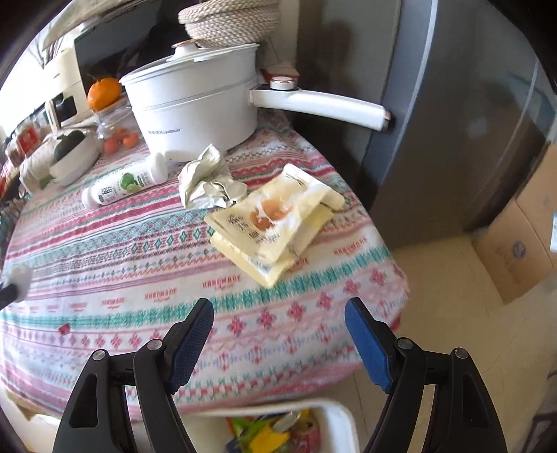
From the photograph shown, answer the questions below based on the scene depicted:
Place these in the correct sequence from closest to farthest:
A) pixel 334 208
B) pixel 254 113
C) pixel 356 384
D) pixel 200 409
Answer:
pixel 200 409
pixel 334 208
pixel 254 113
pixel 356 384

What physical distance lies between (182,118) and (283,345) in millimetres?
300

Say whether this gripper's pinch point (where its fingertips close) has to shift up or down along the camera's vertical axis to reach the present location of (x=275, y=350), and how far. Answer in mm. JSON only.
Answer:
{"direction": "down", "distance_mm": 53}

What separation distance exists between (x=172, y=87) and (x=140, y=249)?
0.211m

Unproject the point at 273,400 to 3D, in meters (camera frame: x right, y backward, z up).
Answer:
(-0.007, -0.179, -0.159)

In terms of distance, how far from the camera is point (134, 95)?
19.7 centimetres

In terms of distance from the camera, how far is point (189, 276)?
0.211 metres

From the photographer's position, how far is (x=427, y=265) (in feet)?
1.882

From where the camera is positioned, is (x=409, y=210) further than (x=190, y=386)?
Yes

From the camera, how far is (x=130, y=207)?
0.267 m

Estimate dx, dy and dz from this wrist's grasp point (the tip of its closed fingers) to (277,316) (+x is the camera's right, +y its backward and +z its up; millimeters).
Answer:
(-3, -59, -29)

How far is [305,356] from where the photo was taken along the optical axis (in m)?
0.162

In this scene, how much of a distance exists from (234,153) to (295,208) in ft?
0.598

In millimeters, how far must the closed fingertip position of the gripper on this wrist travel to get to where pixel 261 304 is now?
71

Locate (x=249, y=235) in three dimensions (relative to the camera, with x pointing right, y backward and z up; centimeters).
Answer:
(-3.0, -20.8, 0.9)

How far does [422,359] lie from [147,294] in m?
0.242

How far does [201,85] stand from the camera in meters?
0.205

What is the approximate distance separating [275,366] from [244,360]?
1.07 inches

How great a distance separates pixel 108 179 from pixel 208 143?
170mm

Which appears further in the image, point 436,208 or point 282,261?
point 436,208

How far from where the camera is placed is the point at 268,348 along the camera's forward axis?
0.169 meters

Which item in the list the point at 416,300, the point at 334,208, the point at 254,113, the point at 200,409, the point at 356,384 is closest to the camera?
the point at 200,409

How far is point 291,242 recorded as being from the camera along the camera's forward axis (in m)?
0.202

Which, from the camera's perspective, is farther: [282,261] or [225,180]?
[225,180]

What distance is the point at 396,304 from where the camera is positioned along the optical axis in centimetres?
17.1

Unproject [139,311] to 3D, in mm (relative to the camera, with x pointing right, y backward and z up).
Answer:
(-150, -187, -70)

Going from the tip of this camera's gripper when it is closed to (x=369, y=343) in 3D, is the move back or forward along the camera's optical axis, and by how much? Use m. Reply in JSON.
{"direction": "back", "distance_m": 0.048}
